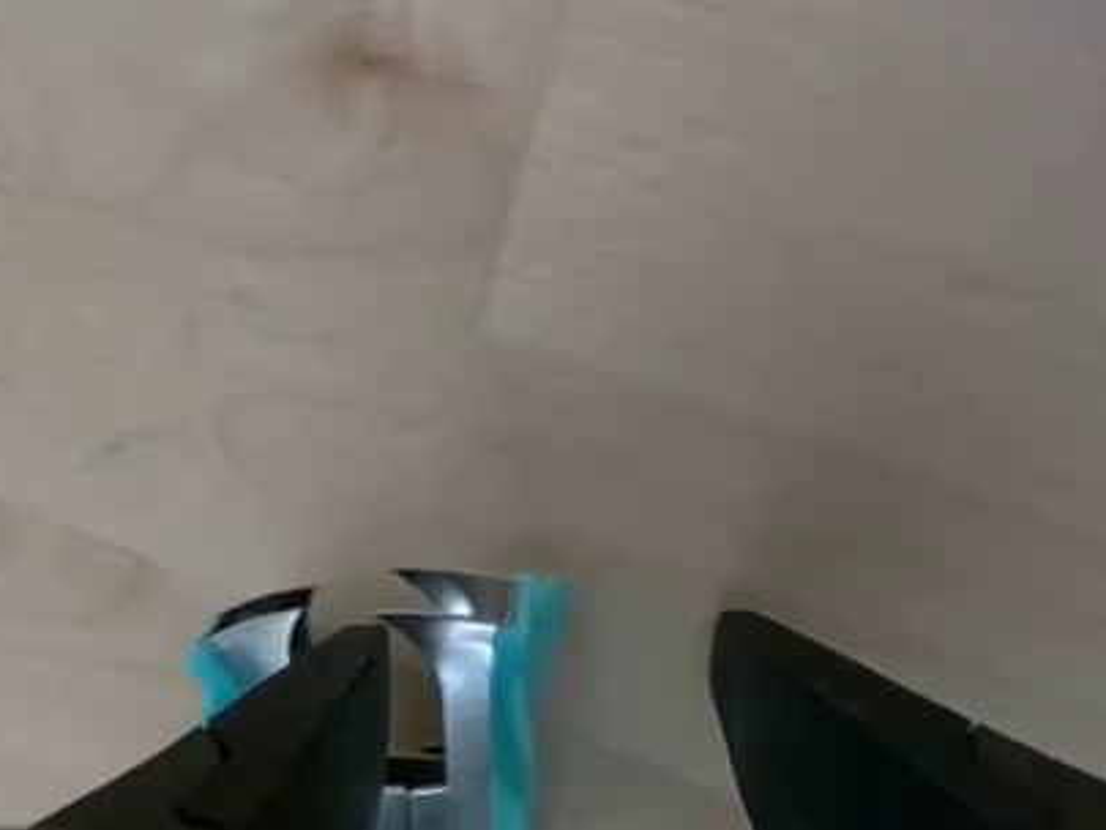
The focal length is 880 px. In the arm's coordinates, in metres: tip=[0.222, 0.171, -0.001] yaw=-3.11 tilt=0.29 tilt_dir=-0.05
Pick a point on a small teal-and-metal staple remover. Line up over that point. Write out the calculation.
Small teal-and-metal staple remover: at (460, 716)
Going straight down, the gripper lands at: (547, 641)
Error right in the image ≈ -0.009 m
Error up in the image ≈ -0.008 m
Image right, in the arm's axes = (cos(yaw), sin(yaw)) = (cos(-3.11), sin(-3.11)) = (-1.000, -0.032)
Image up, in the arm's axes = (-sin(yaw), cos(yaw)) = (0.032, -1.000)
Move = error right × image right + error up × image up = -0.009 × (-1.000, -0.032) + (-0.008) × (0.032, -1.000) = (0.009, 0.008) m
New position = tip + move = (0.222, 0.171) + (0.009, 0.008) = (0.231, 0.179) m
Distance to move = √(0.009² + 0.008²) = 0.012 m
Lined up already (within 0.02 m)? 0.012 < 0.02, so yes
